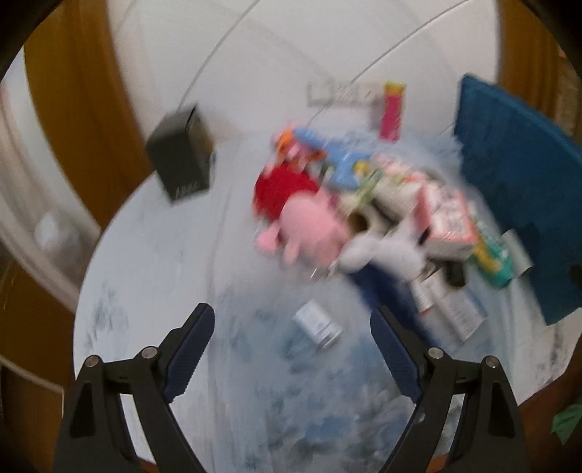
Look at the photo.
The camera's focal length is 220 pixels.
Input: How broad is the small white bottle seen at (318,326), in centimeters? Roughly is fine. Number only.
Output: 4
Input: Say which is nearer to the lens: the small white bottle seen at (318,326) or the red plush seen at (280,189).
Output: small white bottle
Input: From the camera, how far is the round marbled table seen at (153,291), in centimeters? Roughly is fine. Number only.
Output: 35
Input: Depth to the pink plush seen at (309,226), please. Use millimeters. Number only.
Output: 273
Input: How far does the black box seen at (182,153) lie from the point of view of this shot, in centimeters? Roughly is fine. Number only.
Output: 43
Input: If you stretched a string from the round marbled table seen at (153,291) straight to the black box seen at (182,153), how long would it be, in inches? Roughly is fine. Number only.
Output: 12
